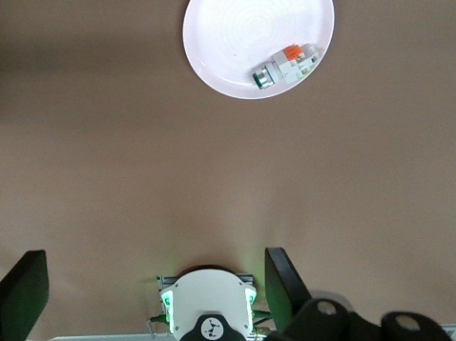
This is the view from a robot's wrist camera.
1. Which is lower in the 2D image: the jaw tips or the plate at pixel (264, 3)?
In the 2D image, the jaw tips appear lower than the plate at pixel (264, 3).
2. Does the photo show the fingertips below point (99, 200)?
Yes.
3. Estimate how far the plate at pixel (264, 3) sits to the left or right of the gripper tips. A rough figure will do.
I'd say 12 cm to the right.
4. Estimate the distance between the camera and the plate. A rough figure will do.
Estimated at 45 cm.
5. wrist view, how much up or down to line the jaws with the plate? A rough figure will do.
Offset is 17 cm up.
